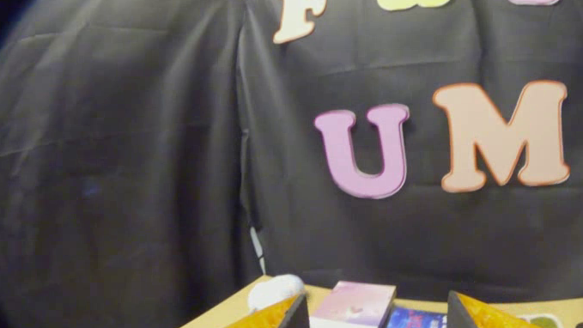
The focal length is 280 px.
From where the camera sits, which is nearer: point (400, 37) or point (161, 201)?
point (400, 37)

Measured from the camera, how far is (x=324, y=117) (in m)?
0.86

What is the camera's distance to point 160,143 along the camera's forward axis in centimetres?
85.4

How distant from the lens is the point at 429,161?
0.68 meters

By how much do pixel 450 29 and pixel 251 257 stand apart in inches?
44.50

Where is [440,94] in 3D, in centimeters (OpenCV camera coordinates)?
(37.1, -21.9, 64.2)

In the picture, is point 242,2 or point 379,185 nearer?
point 379,185

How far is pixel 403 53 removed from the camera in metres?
0.69

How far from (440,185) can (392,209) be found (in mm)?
167

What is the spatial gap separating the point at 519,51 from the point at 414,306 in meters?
0.83

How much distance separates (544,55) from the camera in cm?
45.5

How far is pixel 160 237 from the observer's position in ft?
2.69

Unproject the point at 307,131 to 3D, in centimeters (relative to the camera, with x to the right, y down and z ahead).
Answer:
(4.9, -11.8, 90.6)

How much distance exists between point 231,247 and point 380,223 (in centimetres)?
57.1

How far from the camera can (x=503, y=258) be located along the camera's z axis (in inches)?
22.27

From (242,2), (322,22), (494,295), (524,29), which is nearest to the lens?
(524,29)

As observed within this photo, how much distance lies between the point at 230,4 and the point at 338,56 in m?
0.62

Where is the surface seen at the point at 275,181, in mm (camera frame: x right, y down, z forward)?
(-60, 70, 1009)

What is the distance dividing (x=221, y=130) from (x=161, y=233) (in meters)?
0.46

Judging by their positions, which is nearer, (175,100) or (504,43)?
(504,43)

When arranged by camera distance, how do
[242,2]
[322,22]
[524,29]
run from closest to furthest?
1. [524,29]
2. [322,22]
3. [242,2]

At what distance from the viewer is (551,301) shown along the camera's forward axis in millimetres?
391

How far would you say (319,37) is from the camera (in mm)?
849
